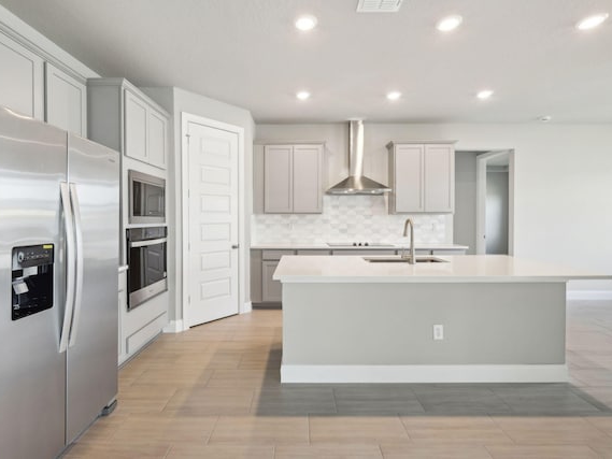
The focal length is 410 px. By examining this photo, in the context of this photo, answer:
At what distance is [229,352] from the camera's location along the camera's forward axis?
3736 mm

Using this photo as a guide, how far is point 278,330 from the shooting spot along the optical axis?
14.6ft

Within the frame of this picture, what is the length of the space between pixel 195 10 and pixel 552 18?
249cm

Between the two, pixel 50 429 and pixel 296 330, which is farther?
pixel 296 330

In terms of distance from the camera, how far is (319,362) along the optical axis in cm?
304

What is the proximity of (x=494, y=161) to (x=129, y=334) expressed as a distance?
7.81m

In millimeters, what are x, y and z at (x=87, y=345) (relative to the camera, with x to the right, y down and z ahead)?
(-1151, 612, 2157)

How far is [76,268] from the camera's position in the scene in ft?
6.40

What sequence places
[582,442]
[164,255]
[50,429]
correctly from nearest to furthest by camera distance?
[50,429] → [582,442] → [164,255]

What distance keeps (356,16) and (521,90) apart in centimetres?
266

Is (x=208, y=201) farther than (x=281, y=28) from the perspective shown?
Yes

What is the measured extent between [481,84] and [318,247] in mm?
2655

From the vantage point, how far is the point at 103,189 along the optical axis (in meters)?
2.32

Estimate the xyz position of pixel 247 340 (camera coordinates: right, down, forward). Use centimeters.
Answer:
(-58, 110, 409)

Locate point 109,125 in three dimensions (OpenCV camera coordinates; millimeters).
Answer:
(-1605, -850, 3342)

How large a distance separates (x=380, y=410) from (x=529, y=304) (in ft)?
4.50

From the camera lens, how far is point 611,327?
462 centimetres

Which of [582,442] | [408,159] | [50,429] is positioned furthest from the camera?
[408,159]

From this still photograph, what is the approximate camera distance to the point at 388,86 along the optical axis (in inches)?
175

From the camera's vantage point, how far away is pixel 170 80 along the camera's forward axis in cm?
417

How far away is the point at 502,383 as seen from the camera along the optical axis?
3.03 meters

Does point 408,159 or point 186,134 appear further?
point 408,159

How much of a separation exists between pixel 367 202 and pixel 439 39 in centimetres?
310
